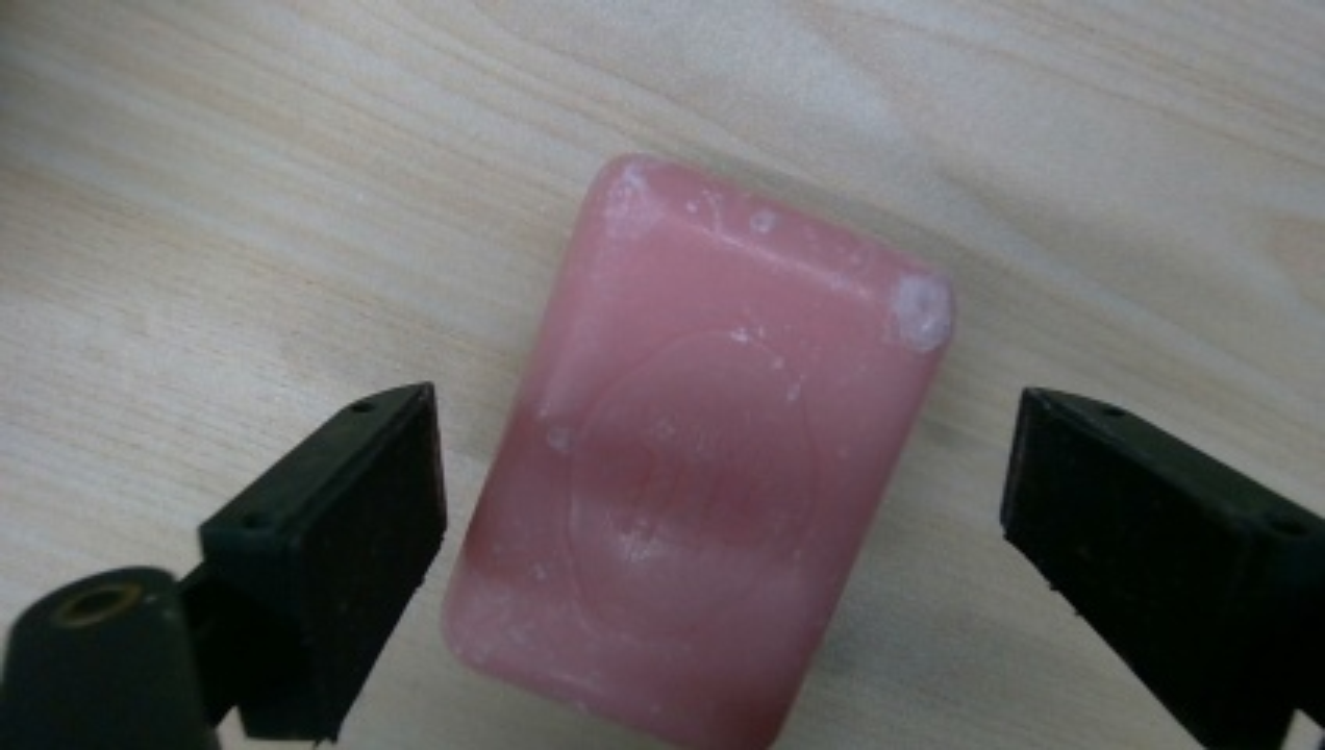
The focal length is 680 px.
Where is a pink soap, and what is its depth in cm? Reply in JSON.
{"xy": [698, 454], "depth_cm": 8.8}
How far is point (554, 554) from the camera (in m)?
0.089
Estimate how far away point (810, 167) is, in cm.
11.3
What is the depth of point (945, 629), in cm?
12.1
